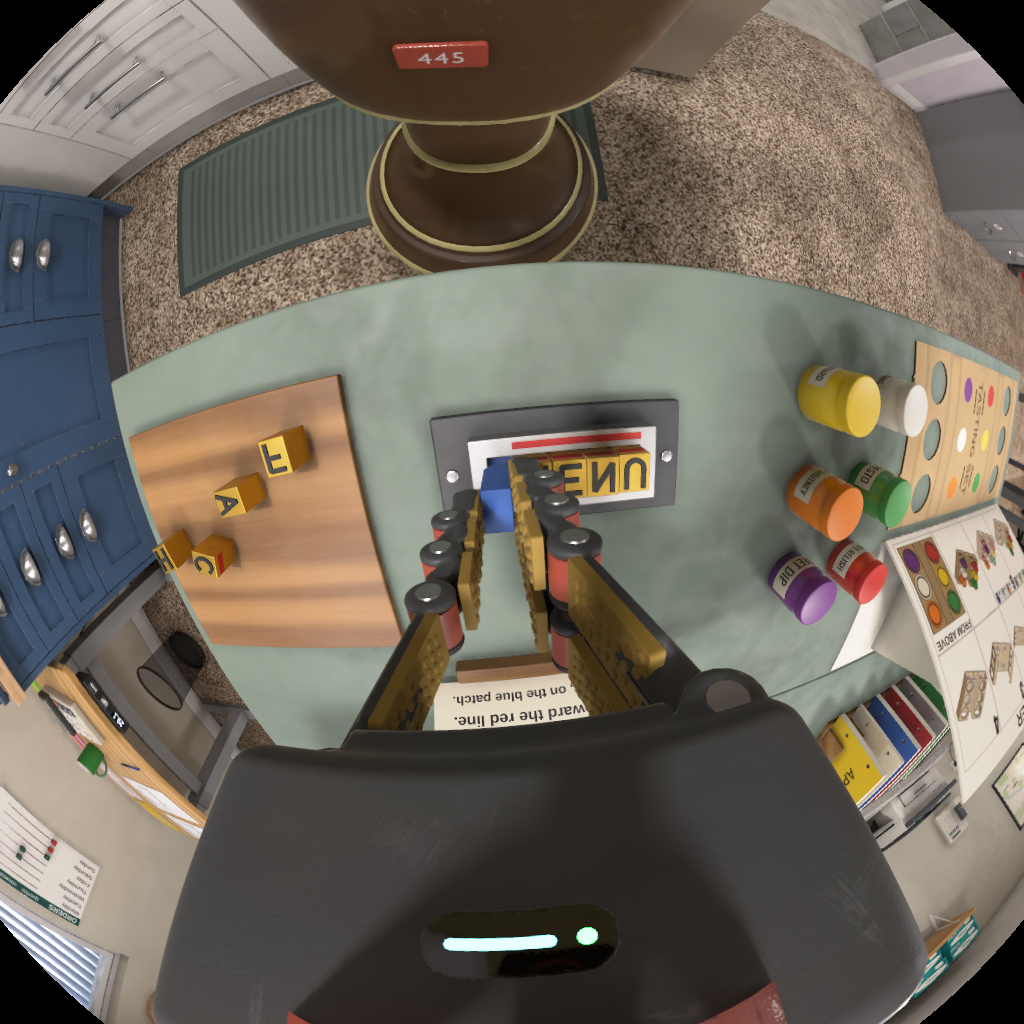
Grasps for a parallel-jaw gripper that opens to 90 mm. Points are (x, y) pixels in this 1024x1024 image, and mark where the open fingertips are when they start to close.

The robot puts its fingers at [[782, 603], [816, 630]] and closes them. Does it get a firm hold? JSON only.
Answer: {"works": false, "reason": "finger_hits_object"}

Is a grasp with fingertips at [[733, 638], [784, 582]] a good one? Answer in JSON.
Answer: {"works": false, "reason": "finger_hits_object"}

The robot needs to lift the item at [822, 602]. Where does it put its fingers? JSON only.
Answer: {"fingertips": [[773, 611], [820, 554]]}

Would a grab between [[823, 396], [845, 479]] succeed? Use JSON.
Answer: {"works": false, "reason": "slips"}

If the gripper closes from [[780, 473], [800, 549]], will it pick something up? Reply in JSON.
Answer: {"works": false, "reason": "slips"}

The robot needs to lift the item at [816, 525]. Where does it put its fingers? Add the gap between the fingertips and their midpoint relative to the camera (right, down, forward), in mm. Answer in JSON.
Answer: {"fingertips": [[801, 534], [836, 461]], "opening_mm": 64, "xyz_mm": [234, -10, 236]}

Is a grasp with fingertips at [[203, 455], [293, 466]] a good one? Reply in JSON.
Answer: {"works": false, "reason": "slips"}

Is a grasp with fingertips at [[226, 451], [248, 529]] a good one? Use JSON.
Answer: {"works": true}

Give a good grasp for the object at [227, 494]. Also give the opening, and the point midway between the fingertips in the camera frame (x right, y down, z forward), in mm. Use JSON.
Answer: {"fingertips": [[235, 440], [259, 536]], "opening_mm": 67, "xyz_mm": [-173, -14, 217]}

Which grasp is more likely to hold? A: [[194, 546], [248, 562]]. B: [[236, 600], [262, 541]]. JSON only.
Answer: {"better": "A", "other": "misses"}

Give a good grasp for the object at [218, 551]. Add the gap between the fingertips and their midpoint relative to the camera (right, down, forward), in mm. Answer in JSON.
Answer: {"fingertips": [[209, 578], [233, 518]], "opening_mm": 69, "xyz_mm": [-214, 28, 233]}

